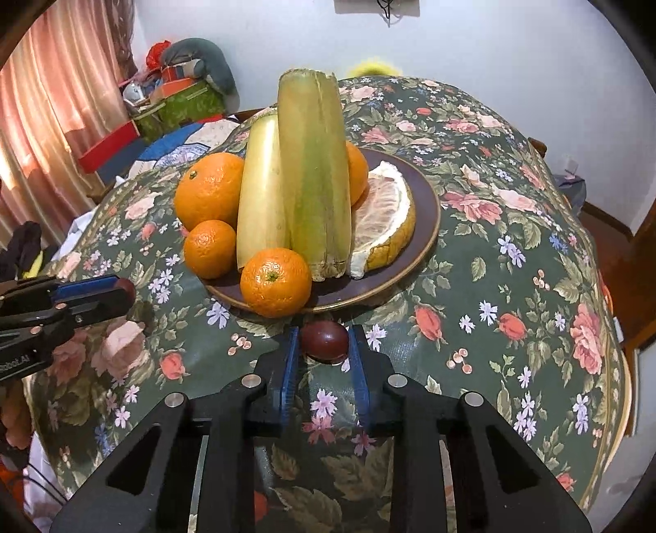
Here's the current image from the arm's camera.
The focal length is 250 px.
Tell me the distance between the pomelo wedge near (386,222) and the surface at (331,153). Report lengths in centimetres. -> 5.4 cm
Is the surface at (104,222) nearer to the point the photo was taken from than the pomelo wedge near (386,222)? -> no
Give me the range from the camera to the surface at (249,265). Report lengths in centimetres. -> 11.8 cm
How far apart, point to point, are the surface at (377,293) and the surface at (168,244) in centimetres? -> 18.1 cm
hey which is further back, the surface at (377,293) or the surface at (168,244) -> the surface at (168,244)
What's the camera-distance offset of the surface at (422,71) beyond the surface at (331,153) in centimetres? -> 78.3 cm
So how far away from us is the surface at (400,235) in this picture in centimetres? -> 13.8 cm
